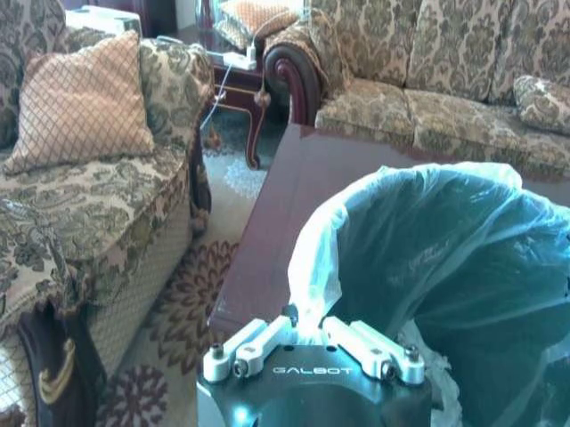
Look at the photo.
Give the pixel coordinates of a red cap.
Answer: No red cap in view, so I can't say.
How far back from the lens is point (533, 138)? Use a full sentence.
Answer: Point (533, 138) appears at a camera distance of 1.6 meters.
Locate the pale bag with one point.
Answer: (418, 258)
Nearer to camera: point (186, 175), or point (93, 362)? Use a full sentence.
Answer: Between point (186, 175) and point (93, 362), the one closer to the camera is point (93, 362).
